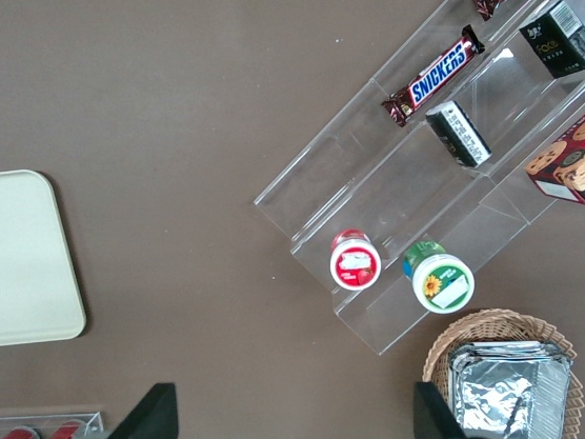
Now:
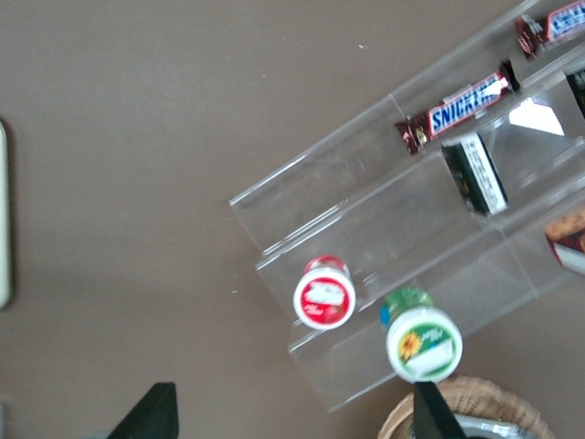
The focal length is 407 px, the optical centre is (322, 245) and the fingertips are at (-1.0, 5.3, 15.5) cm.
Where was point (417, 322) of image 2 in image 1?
[433, 267]
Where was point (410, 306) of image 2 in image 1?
[426, 256]
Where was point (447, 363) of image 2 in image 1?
[465, 293]
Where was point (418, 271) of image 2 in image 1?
[427, 225]
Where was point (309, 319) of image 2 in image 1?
[347, 284]
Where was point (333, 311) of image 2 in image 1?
[364, 273]
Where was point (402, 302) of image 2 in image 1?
[419, 254]
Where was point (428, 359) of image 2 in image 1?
[449, 293]
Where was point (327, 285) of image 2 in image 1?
[355, 253]
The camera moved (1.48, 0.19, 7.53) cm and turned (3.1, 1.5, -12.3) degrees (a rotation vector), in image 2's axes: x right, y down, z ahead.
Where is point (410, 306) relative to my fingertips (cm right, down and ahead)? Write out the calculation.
In image 1: (426, 256)
Lens distortion: small
Corrected for the turn = (426, 256) rotated by (-3.1, -1.5, 12.3) degrees = (408, 299)
Parallax in y = 299 - 306 = -7 px, too small to triangulate
Depth: about 33.3 cm
Right of the camera = (x - centre x) * depth / focal length = (410 - 322) * 33.3 / 407 = 7.2 cm
Down from the camera = (y - centre y) * depth / focal length = (306 - 245) * 33.3 / 407 = 5.0 cm
Offset = (right, down, depth) - fingertips = (7.2, 5.0, 33.3) - (-1.0, 5.3, 15.5) = (8.2, -0.3, 17.8) cm
Would the fingertips close on that exact spot? no
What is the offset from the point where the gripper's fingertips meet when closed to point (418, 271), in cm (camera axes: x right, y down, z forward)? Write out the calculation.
In image 1: (427, 225)
Lens distortion: small
Corrected for the turn = (427, 225) rotated by (-3.1, -1.5, 12.3) degrees = (415, 268)
Parallax in x = 415 - 418 = -3 px, too small to triangulate
Depth: about 38.5 cm
Right of the camera = (x - centre x) * depth / focal length = (418 - 322) * 38.5 / 407 = 9.1 cm
Down from the camera = (y - centre y) * depth / focal length = (271 - 245) * 38.5 / 407 = 2.5 cm
Offset = (right, down, depth) - fingertips = (9.1, 2.5, 38.5) - (-1.0, 5.3, 15.5) = (10.1, -2.8, 23.0) cm
Would the fingertips close on that exact spot? no
